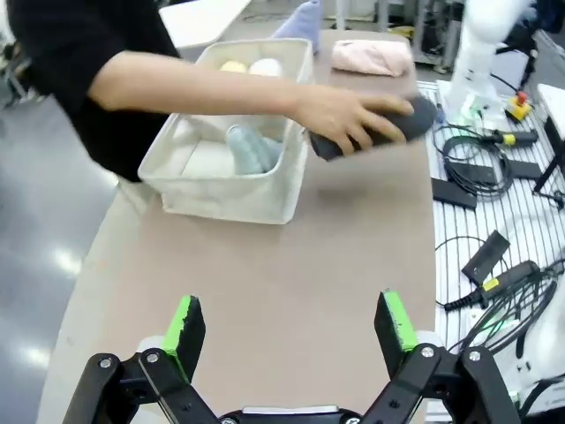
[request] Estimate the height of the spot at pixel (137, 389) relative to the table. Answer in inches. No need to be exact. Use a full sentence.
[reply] The spot at pixel (137, 389) is 16 in above the table.
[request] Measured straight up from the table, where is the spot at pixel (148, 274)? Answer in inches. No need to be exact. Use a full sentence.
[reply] The spot at pixel (148, 274) is 0 in above the table.
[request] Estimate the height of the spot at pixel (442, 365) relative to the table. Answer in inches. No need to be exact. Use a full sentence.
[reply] The spot at pixel (442, 365) is 16 in above the table.
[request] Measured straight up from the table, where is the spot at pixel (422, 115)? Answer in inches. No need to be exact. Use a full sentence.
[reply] The spot at pixel (422, 115) is 7 in above the table.
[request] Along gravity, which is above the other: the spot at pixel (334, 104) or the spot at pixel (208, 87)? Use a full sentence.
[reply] Of the spot at pixel (334, 104) and the spot at pixel (208, 87), the spot at pixel (208, 87) is higher.
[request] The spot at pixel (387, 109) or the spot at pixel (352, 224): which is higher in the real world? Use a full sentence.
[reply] The one that's higher is the spot at pixel (387, 109).
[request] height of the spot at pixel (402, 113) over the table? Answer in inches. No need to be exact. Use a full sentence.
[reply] Measured up from the table, the spot at pixel (402, 113) is at 8 in.
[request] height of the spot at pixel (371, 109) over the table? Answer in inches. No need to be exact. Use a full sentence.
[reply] Measured up from the table, the spot at pixel (371, 109) is at 8 in.
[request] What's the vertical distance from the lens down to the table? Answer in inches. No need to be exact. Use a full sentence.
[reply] The camera is 20 in above the table.
